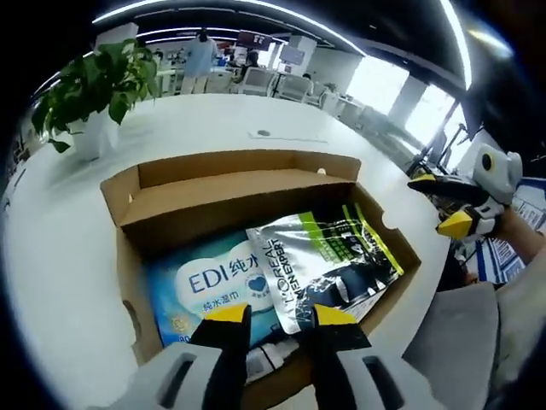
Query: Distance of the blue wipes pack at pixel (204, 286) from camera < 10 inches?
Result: yes
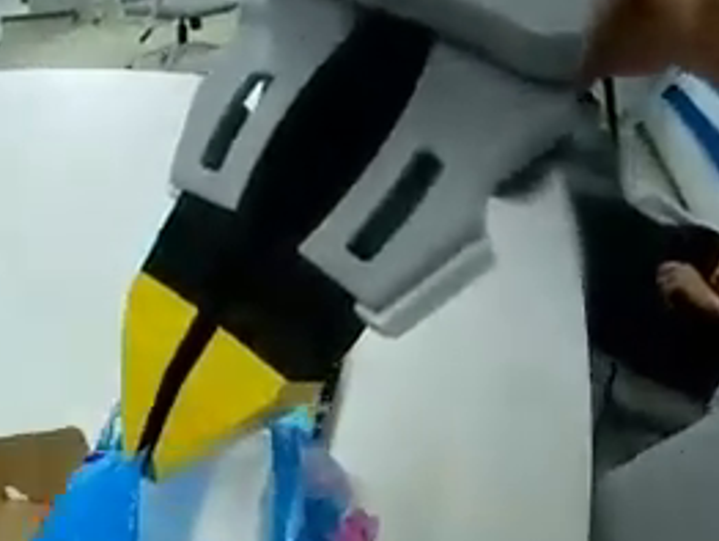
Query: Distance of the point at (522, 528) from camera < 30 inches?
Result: yes
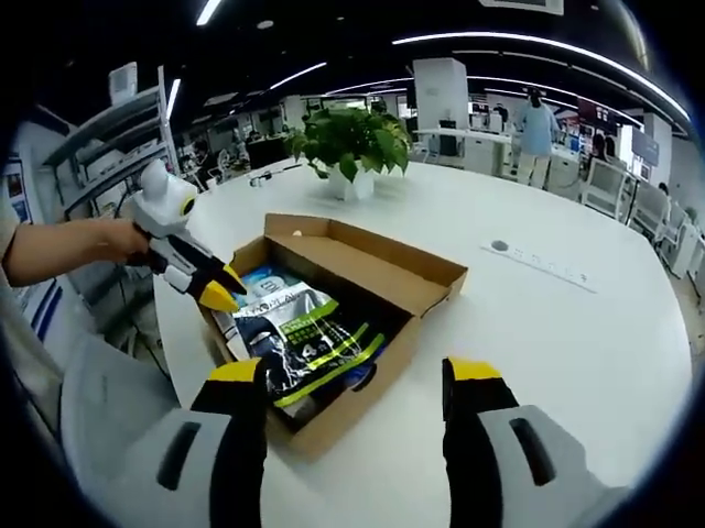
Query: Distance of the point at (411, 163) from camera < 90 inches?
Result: yes
